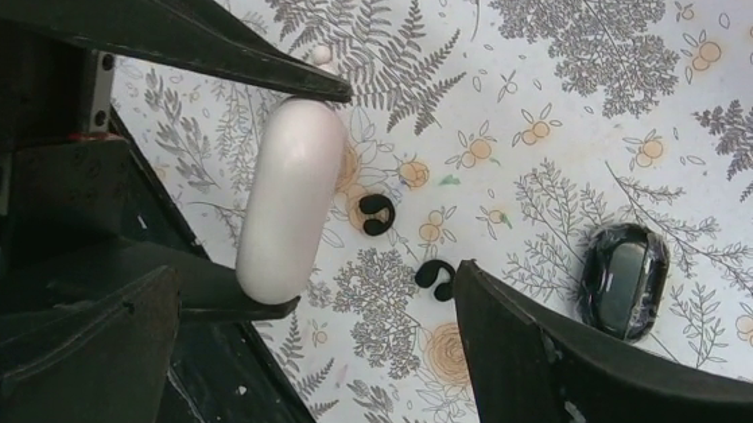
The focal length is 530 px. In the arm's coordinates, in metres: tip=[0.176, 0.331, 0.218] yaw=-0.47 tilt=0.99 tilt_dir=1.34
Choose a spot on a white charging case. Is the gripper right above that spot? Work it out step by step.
White charging case: at (299, 156)
Going straight down, the gripper lands at: (426, 261)
Error right in the image ≈ -0.003 m
Error up in the image ≈ 0.033 m
Image right, in the arm's axes = (cos(yaw), sin(yaw)) = (cos(-0.47), sin(-0.47)) = (0.892, -0.453)
Image up, in the arm's axes = (-sin(yaw), cos(yaw)) = (0.453, 0.892)
Move = error right * image right + error up * image up = -0.003 * (0.892, -0.453) + 0.033 * (0.453, 0.892) = (0.012, 0.031) m
Goal = tip + move = (0.176, 0.331) + (0.012, 0.031) = (0.188, 0.362) m
Length of the move = sqrt(0.012^2 + 0.031^2) = 0.033 m
Lined up (within 0.02 m)? 0.033 >= 0.02, so no
